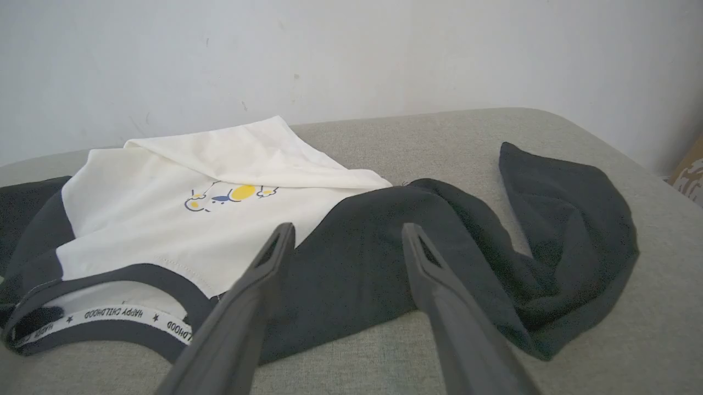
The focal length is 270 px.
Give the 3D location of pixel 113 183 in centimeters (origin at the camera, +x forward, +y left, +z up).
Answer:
(26.0, 23.2, 1.3)

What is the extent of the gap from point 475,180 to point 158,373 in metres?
0.291

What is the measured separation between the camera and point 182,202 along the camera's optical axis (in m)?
0.249

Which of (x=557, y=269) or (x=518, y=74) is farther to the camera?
(x=518, y=74)

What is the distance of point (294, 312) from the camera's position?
0.174m

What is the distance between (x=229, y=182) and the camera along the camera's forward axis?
0.898ft

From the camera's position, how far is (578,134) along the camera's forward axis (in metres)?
0.351

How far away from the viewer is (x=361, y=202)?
0.665ft

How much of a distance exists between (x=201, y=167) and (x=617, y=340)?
14.04 inches

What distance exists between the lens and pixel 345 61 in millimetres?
512

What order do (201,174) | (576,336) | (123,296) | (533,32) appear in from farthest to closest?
(533,32) → (201,174) → (123,296) → (576,336)

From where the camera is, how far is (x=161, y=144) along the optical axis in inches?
11.39

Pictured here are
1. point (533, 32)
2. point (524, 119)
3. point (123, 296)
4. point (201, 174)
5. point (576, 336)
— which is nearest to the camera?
point (576, 336)

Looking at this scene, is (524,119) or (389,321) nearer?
(389,321)

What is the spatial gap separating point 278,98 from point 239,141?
10.77 inches

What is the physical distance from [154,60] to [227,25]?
16.7 cm

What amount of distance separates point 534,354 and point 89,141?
2.900ft

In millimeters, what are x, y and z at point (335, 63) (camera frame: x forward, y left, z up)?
(514, 26, 253)

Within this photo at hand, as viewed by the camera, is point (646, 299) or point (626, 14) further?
point (626, 14)

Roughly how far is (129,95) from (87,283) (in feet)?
1.727

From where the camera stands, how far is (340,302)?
17.8 centimetres

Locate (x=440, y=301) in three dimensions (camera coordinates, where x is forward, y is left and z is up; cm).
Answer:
(7.4, -2.5, -2.9)

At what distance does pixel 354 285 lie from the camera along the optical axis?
7.24 inches
